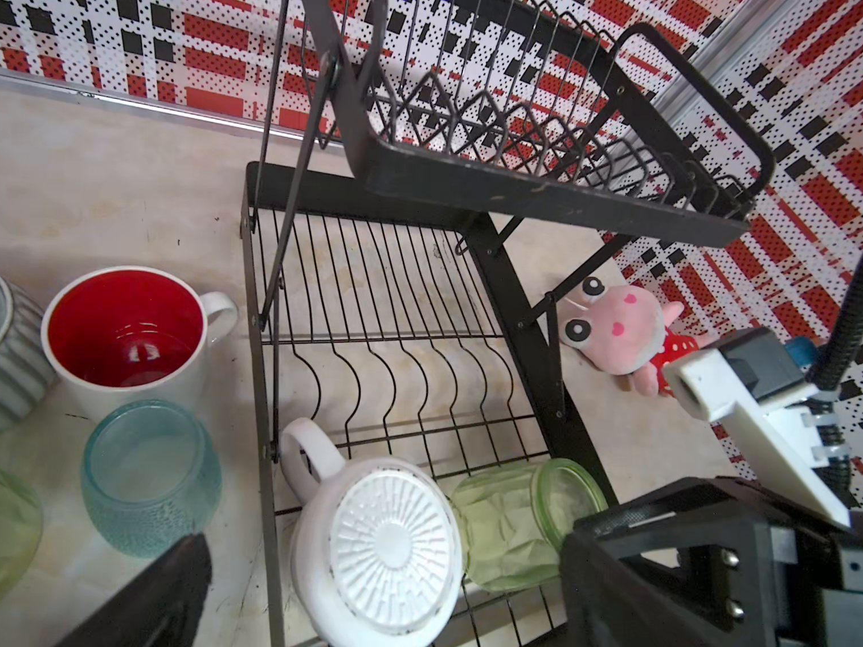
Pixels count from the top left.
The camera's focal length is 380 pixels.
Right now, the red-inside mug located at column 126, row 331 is 267 mm from the gripper tips.
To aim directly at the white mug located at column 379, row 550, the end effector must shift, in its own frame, down.
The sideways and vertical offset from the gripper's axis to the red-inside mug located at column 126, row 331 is 186 mm to the left and 34 mm down.
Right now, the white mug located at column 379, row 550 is 114 mm from the gripper tips.
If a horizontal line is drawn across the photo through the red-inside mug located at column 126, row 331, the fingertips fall below it.
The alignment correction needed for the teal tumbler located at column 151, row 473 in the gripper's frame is 114 mm to the left and 54 mm down.
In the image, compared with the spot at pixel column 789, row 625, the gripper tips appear higher.
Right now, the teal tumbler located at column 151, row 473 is 148 mm from the gripper tips.
